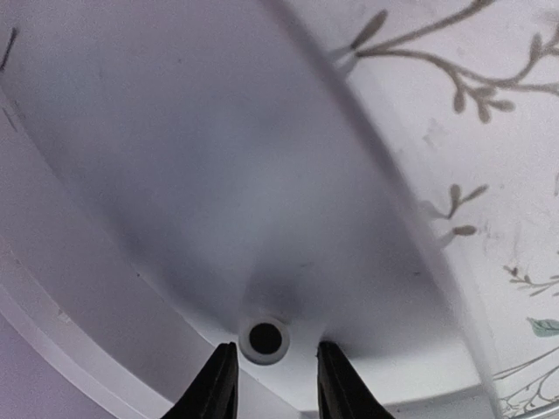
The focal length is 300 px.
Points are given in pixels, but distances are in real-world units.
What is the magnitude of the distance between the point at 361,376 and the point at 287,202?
77mm

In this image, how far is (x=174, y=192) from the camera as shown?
0.075 metres

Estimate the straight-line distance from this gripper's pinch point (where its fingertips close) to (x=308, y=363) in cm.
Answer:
1.5

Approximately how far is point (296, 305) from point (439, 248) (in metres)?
0.044

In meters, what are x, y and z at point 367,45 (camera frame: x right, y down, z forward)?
(0.016, -0.028, 0.046)

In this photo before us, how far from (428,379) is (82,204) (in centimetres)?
14.3

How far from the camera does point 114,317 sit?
8.8 centimetres

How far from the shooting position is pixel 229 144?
63 millimetres

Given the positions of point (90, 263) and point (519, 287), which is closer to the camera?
point (519, 287)

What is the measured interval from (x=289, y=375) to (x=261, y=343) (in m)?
0.039

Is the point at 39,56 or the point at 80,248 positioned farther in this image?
the point at 80,248

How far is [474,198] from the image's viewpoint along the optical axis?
0.177ft

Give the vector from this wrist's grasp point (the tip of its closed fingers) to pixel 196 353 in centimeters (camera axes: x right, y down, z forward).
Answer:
(-3.2, 0.7, 1.3)

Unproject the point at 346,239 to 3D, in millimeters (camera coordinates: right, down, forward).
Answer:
(16, 8, 68)

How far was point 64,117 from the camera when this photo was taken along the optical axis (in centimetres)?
7.4

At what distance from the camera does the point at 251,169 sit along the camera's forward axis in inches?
2.56

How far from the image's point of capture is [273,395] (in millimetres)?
123

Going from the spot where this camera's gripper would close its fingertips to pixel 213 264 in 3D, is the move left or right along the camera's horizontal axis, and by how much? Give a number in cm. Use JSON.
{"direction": "left", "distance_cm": 1.9}

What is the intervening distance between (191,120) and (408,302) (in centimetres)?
7.1

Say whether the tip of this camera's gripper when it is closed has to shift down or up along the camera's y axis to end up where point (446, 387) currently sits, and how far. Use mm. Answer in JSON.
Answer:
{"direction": "down", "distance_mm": 20}

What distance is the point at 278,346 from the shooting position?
85 mm

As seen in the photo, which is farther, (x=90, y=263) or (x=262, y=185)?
(x=90, y=263)

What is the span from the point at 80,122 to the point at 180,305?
0.073 m

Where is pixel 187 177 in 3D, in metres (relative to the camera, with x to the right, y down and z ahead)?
(-0.022, -0.007, 0.071)

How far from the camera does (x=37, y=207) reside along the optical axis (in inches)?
3.14
